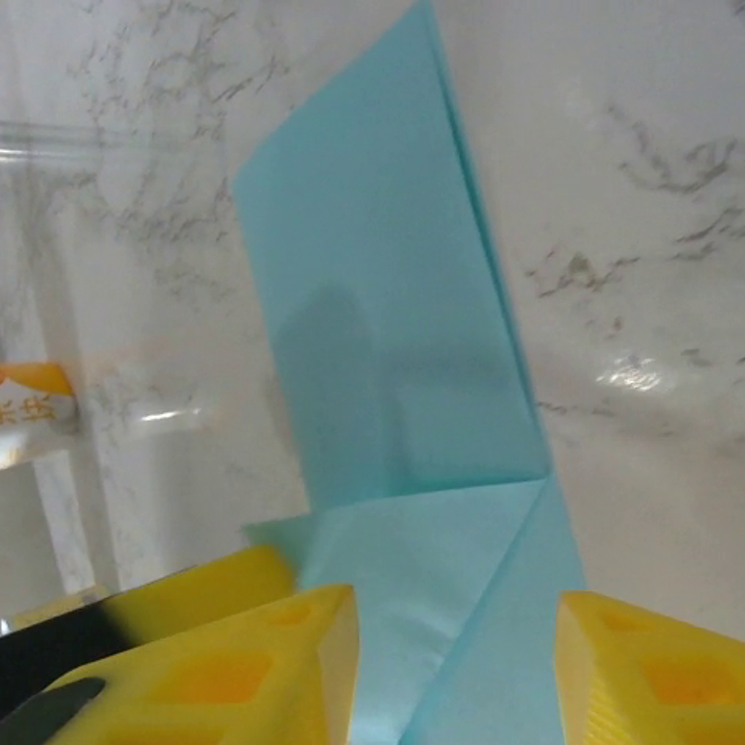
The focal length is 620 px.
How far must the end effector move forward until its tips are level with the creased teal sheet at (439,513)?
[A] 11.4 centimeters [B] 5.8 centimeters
[B]
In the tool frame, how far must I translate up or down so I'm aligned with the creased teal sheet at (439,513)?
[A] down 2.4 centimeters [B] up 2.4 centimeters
[A]
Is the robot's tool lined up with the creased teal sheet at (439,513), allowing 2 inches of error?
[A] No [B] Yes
[B]
